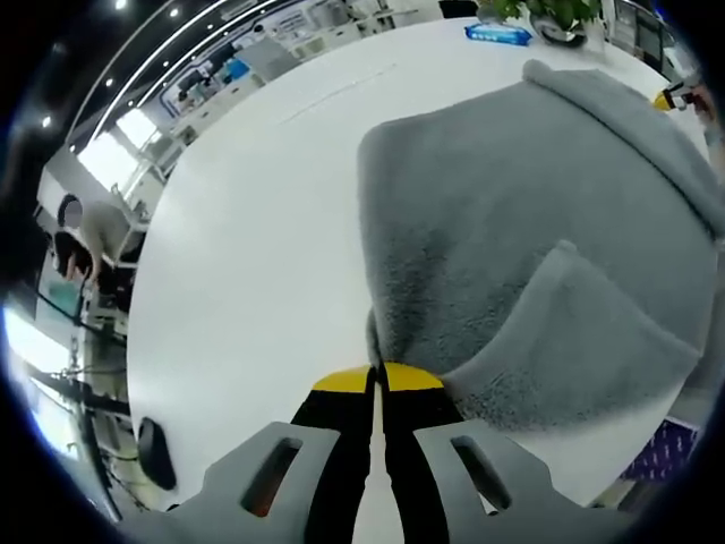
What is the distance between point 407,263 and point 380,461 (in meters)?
0.118

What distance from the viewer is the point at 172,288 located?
242 millimetres

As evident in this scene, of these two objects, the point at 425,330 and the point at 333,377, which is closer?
the point at 333,377

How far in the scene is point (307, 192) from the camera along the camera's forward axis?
22.1 centimetres

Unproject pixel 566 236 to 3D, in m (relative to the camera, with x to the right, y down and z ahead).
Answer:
(0.125, -0.018, 0.116)

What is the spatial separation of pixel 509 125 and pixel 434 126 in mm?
73

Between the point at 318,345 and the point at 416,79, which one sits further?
the point at 416,79

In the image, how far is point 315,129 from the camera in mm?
293

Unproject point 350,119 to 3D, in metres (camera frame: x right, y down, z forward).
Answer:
(-0.028, -0.189, 0.275)

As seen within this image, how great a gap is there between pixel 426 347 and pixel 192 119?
2.991 meters

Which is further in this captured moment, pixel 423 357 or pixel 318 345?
pixel 318 345

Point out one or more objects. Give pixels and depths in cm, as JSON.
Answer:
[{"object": "towel", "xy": [532, 227], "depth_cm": 12.6}, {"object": "white table", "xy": [261, 227], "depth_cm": 22.1}]

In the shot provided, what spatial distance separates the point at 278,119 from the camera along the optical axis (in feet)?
1.267

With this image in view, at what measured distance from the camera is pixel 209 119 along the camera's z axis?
1.753m

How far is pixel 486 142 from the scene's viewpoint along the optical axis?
16.7 cm

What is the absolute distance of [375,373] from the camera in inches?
4.01

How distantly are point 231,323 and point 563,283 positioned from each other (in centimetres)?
24.2

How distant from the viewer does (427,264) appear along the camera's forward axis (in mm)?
141
